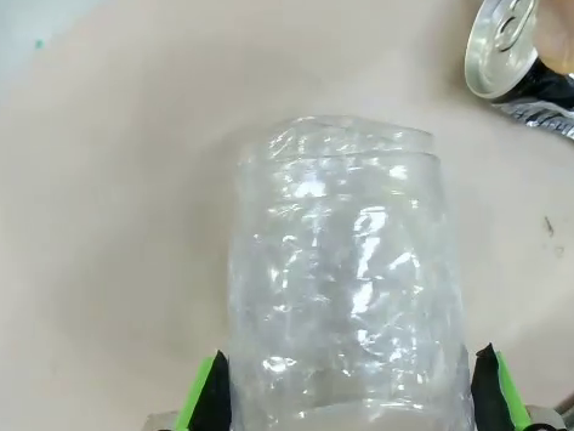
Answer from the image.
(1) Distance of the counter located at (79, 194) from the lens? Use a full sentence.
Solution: Seen from the camera, the counter located at (79, 194) lies at a depth of 14.8 centimetres.
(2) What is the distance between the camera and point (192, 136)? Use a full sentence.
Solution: Looking through the camera, point (192, 136) is about 14.8 centimetres away.
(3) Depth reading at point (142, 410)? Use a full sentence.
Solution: Seen from the camera, point (142, 410) lies at a depth of 16.6 centimetres.
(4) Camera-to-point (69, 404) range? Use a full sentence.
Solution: The estimated depth of point (69, 404) from the camera is 16.3 centimetres.
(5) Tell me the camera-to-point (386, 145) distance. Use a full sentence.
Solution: The camera sees point (386, 145) at a depth of 14.6 centimetres.
